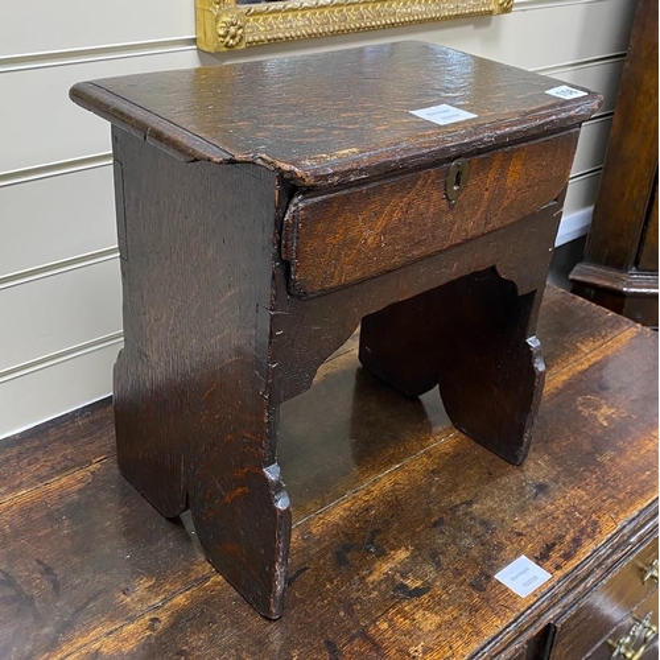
**Question:** Work out how far the stool side panel at (201,355) is from the drawer at (416,213).
**Answer:** 21.4 centimeters

**Question:** Find the depth of the stool side panel at (201,355).
**Answer:** 105.1 centimeters

**Question:** Is it the paper tag at (442,114) or the stool leg at (243,500) that's larger?
**Answer:** The stool leg

**Question:** How big is the stool side panel at (201,355) along its longest side?
**Answer:** 38.2 centimeters

**Question:** How long is the stool top, measured along its longest visible side?
**Answer:** 42.0 centimeters

**Question:** Length of the straight line joining the paper tag at (442,114) and the stool leg at (243,500)?
**Answer:** 35.5 centimeters

